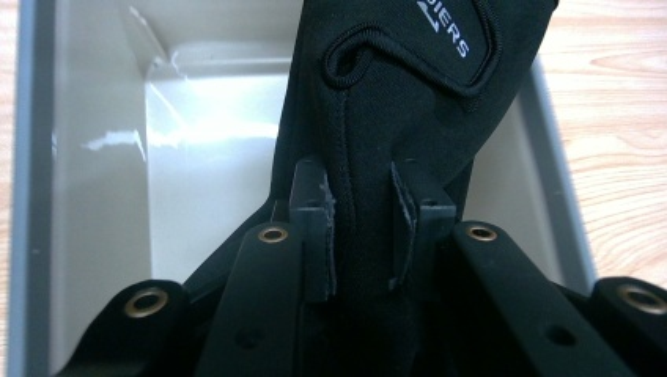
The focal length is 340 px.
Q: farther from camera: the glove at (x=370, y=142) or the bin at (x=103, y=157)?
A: The bin
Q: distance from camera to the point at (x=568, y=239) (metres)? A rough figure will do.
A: Roughly 0.13 metres
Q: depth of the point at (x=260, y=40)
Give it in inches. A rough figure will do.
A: Roughly 9 inches
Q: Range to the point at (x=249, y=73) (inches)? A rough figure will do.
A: Roughly 8 inches
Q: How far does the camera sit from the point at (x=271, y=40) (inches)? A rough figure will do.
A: Roughly 9 inches
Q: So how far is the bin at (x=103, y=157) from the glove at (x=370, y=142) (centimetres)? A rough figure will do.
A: Roughly 12 centimetres
